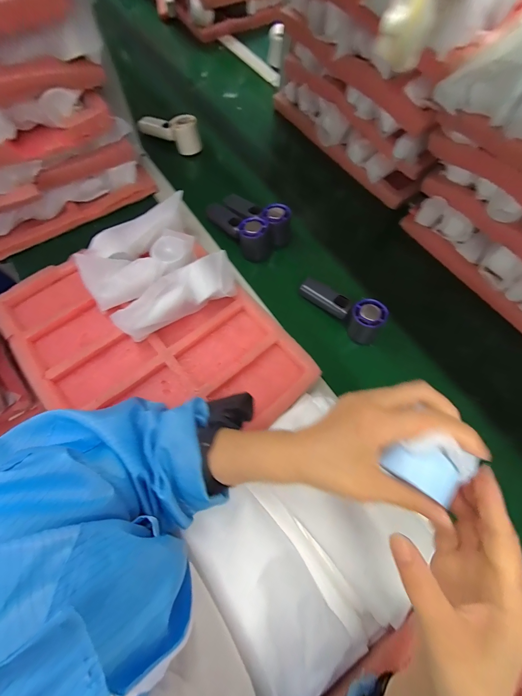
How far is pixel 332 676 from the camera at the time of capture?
0.998 ft

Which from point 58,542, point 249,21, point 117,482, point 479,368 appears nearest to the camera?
point 58,542

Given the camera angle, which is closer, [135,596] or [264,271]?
[135,596]

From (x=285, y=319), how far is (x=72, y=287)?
1.298 ft

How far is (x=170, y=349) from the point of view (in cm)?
44.0

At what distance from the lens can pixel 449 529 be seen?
23.3cm

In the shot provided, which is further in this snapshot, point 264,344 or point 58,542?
point 264,344

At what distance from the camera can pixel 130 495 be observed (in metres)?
0.269

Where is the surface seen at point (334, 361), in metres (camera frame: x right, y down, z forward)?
(0.144, 0.027, 0.560)

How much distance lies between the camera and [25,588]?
15.1cm

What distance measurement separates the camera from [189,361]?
458 millimetres

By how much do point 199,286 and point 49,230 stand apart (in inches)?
13.58

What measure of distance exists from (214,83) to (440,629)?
1.326 m

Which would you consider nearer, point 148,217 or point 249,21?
point 148,217

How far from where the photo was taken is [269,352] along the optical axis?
44.8cm

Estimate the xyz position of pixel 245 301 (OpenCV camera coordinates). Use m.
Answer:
(-0.026, -0.077, 0.474)

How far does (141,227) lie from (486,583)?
0.578m

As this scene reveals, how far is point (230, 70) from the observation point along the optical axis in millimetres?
935

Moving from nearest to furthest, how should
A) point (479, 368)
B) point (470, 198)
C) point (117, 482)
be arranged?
1. point (117, 482)
2. point (470, 198)
3. point (479, 368)

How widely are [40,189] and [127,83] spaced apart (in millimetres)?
1266

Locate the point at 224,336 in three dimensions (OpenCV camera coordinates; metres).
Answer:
(-0.059, -0.019, 0.468)

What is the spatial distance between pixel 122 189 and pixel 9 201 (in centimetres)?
18.9

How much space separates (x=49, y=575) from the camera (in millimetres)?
162
